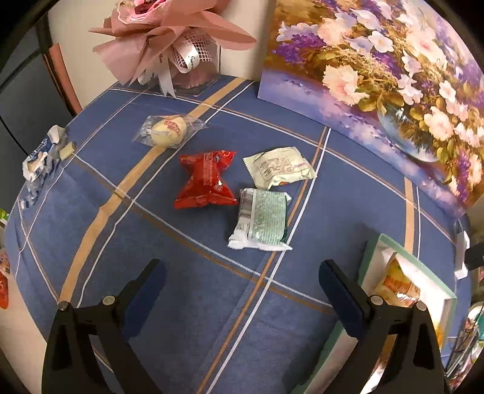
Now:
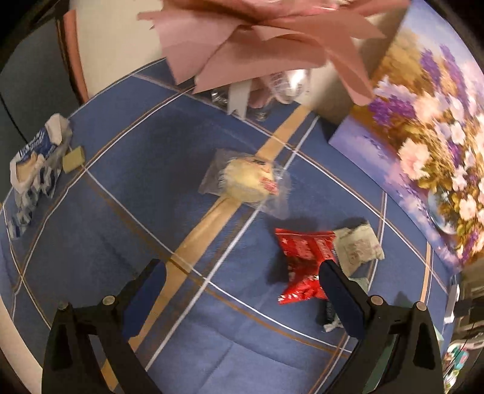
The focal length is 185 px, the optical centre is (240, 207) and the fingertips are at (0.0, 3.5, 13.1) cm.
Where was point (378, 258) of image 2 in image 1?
[307, 176]
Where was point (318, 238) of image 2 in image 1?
[209, 153]
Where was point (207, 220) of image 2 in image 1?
[140, 163]
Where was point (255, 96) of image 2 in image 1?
[185, 79]
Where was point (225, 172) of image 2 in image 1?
[146, 126]
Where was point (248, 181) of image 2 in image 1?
[160, 127]
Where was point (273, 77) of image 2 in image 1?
[175, 59]
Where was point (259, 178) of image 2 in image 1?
[167, 123]
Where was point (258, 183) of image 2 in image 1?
[166, 127]
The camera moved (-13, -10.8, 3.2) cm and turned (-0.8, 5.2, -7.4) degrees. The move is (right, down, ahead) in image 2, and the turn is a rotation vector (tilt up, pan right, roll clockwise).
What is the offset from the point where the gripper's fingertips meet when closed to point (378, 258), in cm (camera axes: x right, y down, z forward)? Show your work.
In image 1: (307, 176)
Lens distortion: too large to triangulate
Estimated depth ≈ 20.9 cm
Right of the camera ≈ 20.3 cm
Down from the camera ≈ 7.3 cm
From the fingertips = (right, down, depth) - fingertips = (20.3, 7.3, 20.9) - (0.0, 3.5, 13.1) = (20.3, 3.8, 7.8) cm
Between the fingers? no
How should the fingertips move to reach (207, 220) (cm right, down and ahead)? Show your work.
In image 1: (140, 163)
Lens distortion: too large to triangulate
Estimated depth ≈ 20.7 cm
Right of the camera = (x - centre x) × depth / focal length = (207 - 240) × 20.7 / 185 = -3.7 cm
Down from the camera = (y - centre y) × depth / focal length = (220 - 207) × 20.7 / 185 = 1.5 cm
From the fingertips = (right, down, depth) - fingertips = (-3.7, 1.5, 20.7) - (0.0, 3.5, 13.1) = (-3.7, -2.0, 7.6) cm
Between the fingers? no
